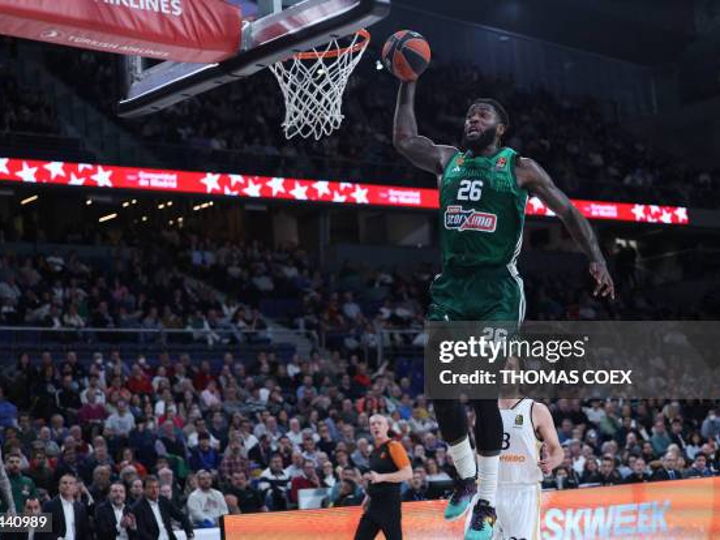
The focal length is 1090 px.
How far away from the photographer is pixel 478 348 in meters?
5.47

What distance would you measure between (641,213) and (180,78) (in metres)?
21.2

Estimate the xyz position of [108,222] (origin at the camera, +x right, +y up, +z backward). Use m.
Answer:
(-6.02, 1.14, -26.14)

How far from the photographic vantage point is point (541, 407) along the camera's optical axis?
9433mm

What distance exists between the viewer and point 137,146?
22.0m

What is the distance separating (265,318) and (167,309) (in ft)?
10.3

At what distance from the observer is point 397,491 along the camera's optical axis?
10.4 meters

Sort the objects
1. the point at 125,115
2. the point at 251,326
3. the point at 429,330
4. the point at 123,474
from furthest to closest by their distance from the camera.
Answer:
1. the point at 251,326
2. the point at 123,474
3. the point at 125,115
4. the point at 429,330

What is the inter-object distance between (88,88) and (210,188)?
152 inches

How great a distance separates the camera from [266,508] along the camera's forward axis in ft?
44.8

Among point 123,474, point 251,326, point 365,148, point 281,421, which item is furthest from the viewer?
point 365,148

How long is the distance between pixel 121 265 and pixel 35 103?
360cm

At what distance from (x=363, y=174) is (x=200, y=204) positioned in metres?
5.03

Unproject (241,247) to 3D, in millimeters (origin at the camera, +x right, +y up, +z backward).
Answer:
(-2700, 522, -24966)

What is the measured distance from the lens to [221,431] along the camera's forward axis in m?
15.6

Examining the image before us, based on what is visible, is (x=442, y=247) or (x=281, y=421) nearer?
(x=442, y=247)

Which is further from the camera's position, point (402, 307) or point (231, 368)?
point (402, 307)

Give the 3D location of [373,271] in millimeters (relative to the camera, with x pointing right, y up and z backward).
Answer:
(337, -48, -26894)

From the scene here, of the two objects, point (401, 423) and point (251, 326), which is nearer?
point (401, 423)

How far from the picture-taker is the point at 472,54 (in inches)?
1429

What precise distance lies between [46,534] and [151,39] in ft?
18.1

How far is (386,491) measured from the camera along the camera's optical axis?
1029cm

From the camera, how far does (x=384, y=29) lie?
3351 centimetres
